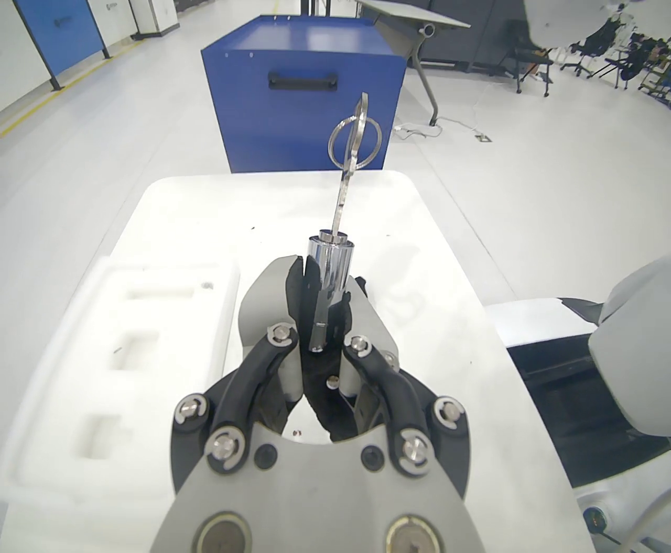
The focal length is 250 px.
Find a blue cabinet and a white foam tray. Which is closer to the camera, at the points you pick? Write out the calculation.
Blue cabinet: pixel (304, 95), depth ≈ 51.5 cm
White foam tray: pixel (68, 334), depth ≈ 29.3 cm
Depths: 29.3 < 51.5
Closer to the camera: white foam tray
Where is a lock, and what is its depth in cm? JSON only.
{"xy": [332, 262], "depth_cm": 11.0}
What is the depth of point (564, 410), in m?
0.558
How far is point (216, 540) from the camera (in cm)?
4.4
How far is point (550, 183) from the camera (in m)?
1.799
